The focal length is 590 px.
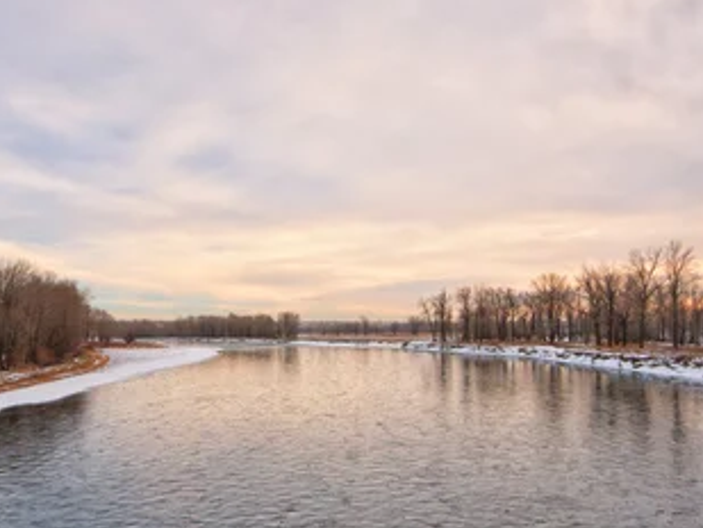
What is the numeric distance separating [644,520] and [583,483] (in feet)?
11.5

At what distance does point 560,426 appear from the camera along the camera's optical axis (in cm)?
2919

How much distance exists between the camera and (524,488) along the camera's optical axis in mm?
17590

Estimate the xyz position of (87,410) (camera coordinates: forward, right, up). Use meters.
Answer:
(34.95, -16.29, -9.19)

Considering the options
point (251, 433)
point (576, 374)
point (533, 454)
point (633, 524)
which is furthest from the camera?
point (576, 374)

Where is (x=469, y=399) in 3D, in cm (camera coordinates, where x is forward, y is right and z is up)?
(4076, 810, -958)

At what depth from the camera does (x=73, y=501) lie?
16.0 m

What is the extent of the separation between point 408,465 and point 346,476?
2.79 m

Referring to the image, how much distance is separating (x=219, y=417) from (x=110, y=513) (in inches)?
673

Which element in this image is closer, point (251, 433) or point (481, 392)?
point (251, 433)

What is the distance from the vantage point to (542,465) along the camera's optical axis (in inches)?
815

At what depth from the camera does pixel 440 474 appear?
1923 cm

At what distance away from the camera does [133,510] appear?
1509 cm

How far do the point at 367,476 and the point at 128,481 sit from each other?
7.71m

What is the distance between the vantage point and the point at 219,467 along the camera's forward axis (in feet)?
65.3

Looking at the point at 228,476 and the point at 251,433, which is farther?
the point at 251,433

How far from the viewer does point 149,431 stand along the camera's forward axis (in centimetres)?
2751

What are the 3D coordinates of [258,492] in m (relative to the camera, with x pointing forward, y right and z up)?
(16.79, -2.76, -6.80)

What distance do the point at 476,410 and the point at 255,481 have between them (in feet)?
65.7

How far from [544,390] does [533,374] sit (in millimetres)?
16450

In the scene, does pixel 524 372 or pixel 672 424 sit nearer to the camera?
pixel 672 424

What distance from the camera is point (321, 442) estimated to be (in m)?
24.6

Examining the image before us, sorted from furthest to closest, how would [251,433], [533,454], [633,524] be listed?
[251,433], [533,454], [633,524]
